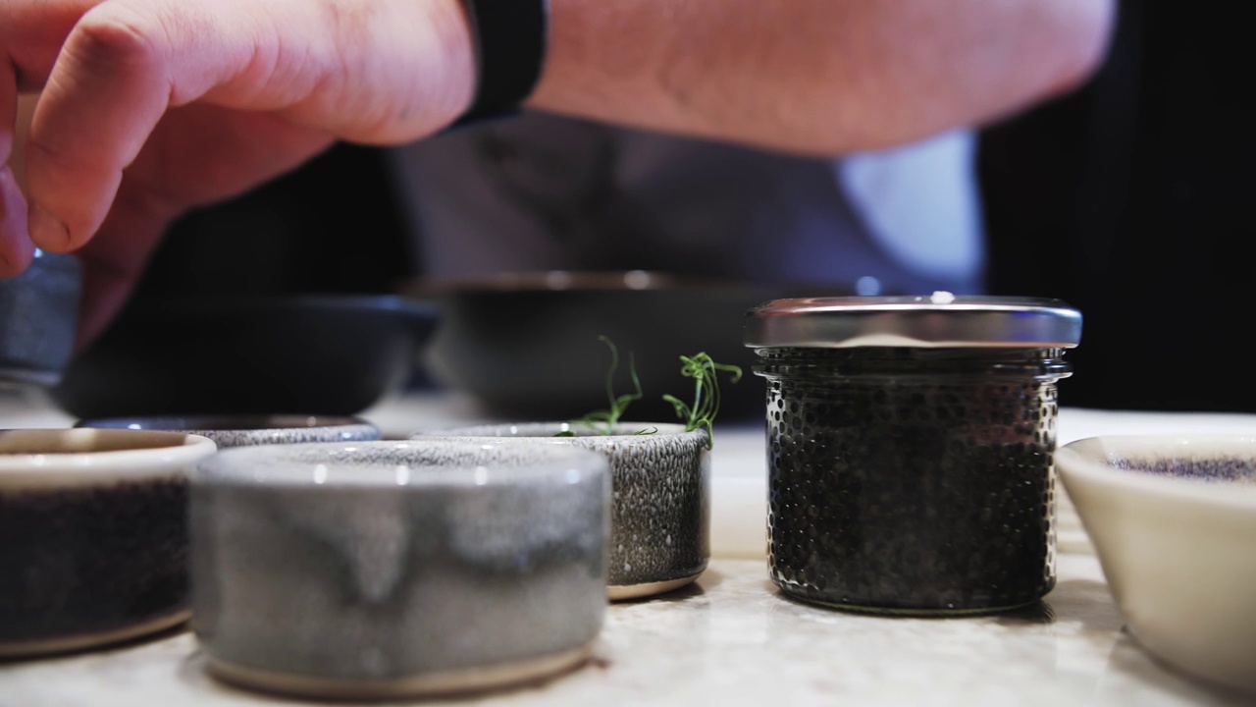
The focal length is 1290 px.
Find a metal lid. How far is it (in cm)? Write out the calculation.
Position in the image: (914, 322)
Endpoints: (748, 322), (1079, 322)
Size in the image = 1079 − 748 = 331 px
Actual size ≈ 6.8 cm
Depth = focal length × actual size / size in the image = 1290 × 6.8 / 331 = 26.5 cm
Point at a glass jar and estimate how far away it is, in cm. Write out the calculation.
Position in the image: (912, 450)
Endpoints: (907, 299), (919, 613)
Size in the image = √((919 − 907)² + (613 − 299)²) = 314 px
Actual size ≈ 6.6 cm
Depth = focal length × actual size / size in the image = 1290 × 6.6 / 314 = 27.1 cm
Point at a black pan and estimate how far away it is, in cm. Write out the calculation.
Position in the image: (568, 354)
Endpoints: (432, 344), (847, 291)
Size in the image = √((847 − 432)² + (344 − 291)²) = 418 px
Actual size ≈ 15.1 cm
Depth = focal length × actual size / size in the image = 1290 × 15.1 / 418 = 46.6 cm
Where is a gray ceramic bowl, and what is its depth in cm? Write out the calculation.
Position in the image: (398, 565)
Endpoints: (195, 572), (601, 558)
Size in the image = √((601 − 195)² + (572 − 558)²) = 406 px
Actual size ≈ 7.1 cm
Depth = focal length × actual size / size in the image = 1290 × 7.1 / 406 = 22.6 cm
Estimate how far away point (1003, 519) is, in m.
0.270
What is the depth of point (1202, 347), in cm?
63.4
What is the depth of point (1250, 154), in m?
0.619
